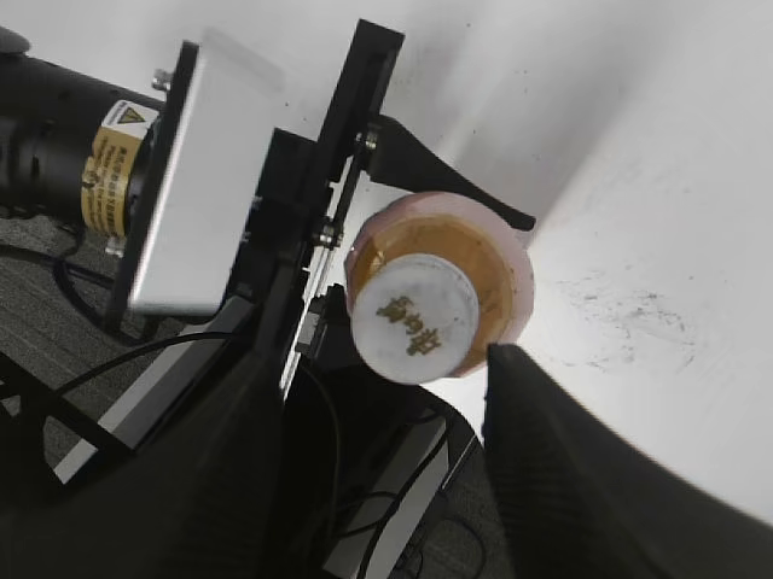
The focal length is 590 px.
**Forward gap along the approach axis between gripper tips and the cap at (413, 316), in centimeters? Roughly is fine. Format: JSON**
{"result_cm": 2}

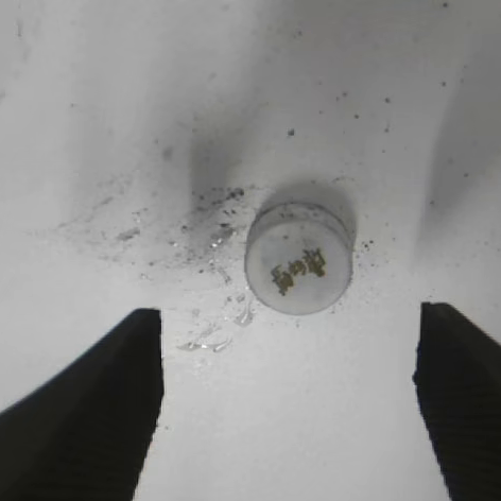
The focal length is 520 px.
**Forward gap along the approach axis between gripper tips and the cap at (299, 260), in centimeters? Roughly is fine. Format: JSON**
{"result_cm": 2}

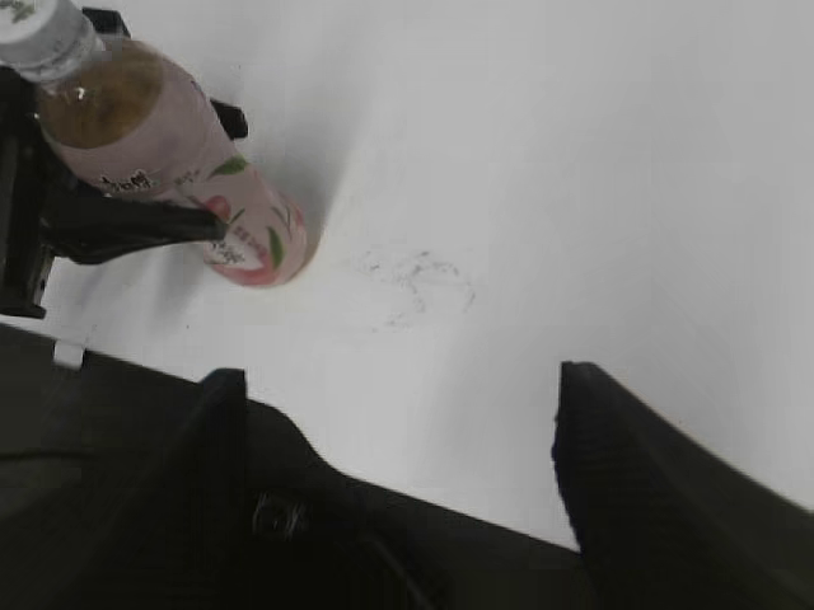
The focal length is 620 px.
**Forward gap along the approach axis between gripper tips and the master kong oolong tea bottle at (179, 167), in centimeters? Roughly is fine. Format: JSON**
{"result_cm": 17}

